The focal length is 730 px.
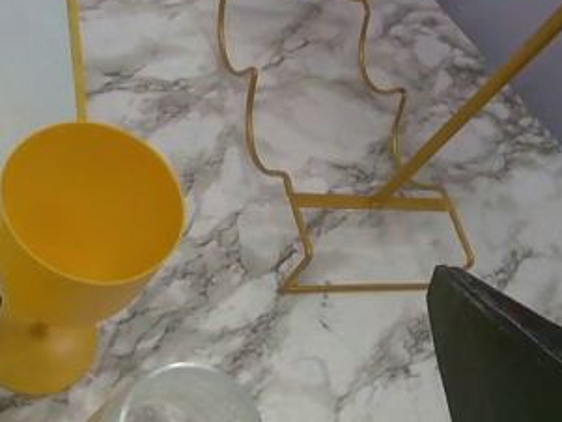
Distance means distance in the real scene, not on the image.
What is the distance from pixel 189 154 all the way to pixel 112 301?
262mm

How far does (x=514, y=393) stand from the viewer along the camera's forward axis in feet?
0.348

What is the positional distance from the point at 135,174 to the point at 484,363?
0.261 meters

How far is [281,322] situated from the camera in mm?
529

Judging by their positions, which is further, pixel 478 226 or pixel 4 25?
pixel 478 226

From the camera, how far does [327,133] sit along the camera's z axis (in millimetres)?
651

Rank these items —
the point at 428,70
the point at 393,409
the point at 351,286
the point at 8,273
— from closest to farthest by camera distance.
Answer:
the point at 8,273 < the point at 393,409 < the point at 351,286 < the point at 428,70

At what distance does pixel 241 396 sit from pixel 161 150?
30.8 cm

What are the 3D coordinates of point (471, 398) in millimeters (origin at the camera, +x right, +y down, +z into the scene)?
(32, 32, 125)

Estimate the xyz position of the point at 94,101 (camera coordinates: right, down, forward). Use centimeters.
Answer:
(-14.5, -8.5, 55.9)

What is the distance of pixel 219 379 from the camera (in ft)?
0.948

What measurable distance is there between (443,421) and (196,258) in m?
0.216

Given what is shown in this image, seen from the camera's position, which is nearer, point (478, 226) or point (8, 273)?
point (8, 273)

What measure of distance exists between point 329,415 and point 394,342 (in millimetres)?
87

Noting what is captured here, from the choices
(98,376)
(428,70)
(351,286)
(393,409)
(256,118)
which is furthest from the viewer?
(428,70)

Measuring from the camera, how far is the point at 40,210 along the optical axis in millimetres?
357

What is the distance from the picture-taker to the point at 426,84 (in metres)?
0.753

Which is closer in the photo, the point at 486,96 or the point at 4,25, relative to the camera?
the point at 4,25

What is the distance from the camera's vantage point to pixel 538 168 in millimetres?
758

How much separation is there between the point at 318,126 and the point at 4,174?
0.380 m

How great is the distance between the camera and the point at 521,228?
27.45 inches

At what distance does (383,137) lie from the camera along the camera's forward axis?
0.682m

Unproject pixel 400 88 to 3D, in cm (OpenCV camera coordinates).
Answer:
(10.7, -11.0, 66.3)
